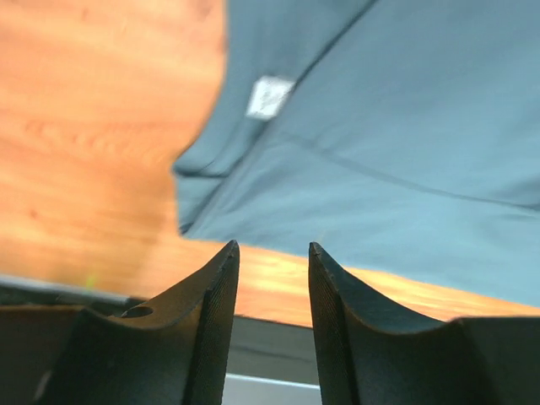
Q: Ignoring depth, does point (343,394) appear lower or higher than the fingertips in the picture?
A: lower
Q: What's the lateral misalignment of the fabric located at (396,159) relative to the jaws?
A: 3.4 inches to the right
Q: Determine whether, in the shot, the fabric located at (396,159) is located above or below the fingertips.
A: above
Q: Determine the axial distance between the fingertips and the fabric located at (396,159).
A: about 3.8 inches
